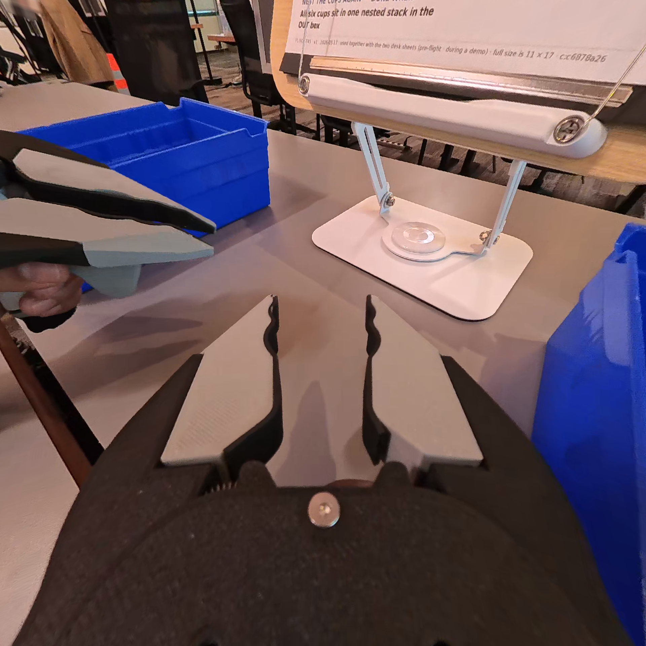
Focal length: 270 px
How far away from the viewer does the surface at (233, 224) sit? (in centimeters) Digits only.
37.4
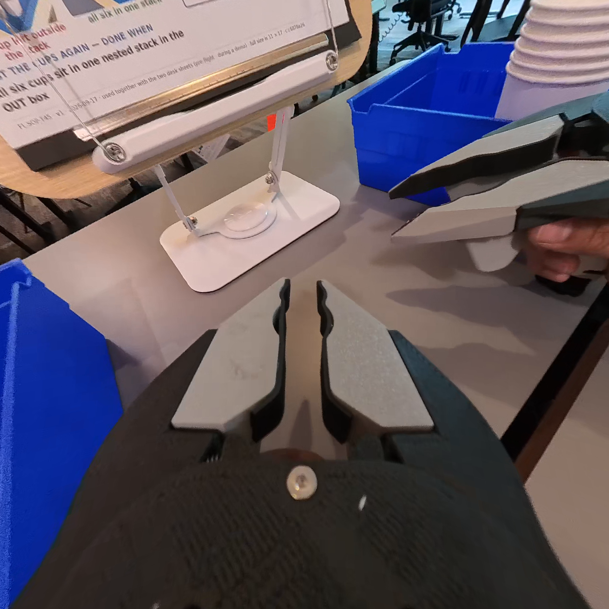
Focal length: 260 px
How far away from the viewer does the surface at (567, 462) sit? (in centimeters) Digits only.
15.8
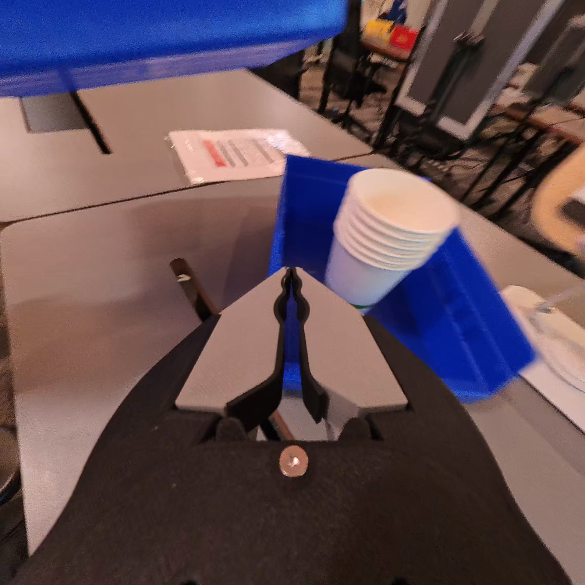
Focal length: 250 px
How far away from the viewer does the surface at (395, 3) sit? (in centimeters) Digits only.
426.8
